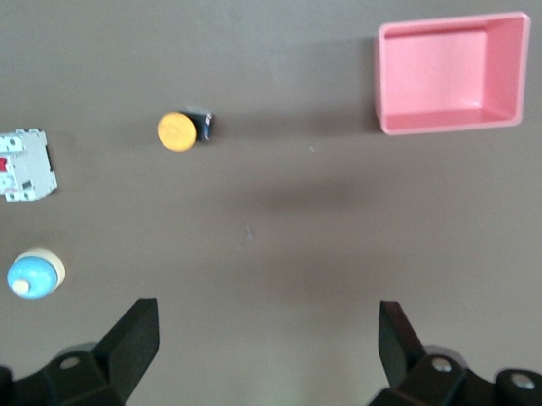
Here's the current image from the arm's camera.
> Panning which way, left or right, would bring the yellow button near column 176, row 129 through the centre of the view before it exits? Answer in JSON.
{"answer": "left"}
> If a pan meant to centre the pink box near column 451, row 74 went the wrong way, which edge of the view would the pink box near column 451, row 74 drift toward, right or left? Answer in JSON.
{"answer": "right"}
